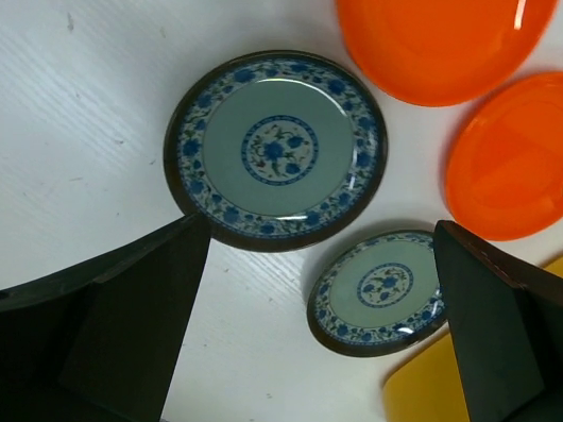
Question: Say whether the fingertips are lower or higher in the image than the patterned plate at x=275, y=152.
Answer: lower

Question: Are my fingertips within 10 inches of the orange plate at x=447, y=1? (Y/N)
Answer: Y

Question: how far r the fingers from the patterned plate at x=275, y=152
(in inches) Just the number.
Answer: 6

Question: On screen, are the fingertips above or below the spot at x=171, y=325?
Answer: above

